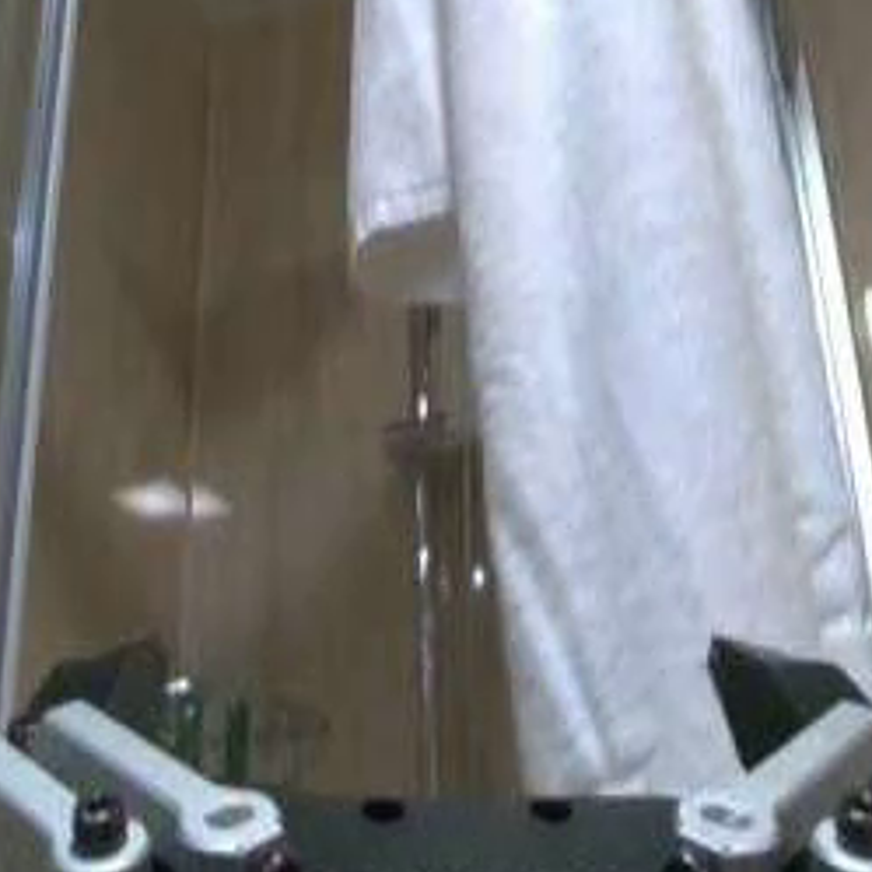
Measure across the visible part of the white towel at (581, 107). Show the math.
Actual size ≈ 23.5 cm
Opposite edges: (353, 151), (766, 73)
Size in the image = √((766 − 353)² + (151 − 73)²) = 420 px
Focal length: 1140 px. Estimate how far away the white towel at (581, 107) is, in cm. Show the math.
Depth = focal length × actual size / size in the image = 1140 × 23.5 / 420 = 63.8 cm
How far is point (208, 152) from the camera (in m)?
1.771
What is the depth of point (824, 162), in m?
1.311
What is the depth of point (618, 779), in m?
0.488
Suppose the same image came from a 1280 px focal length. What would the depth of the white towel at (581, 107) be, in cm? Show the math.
Depth = focal length × actual size / size in the image = 1280 × 23.5 / 420 = 71.6 cm
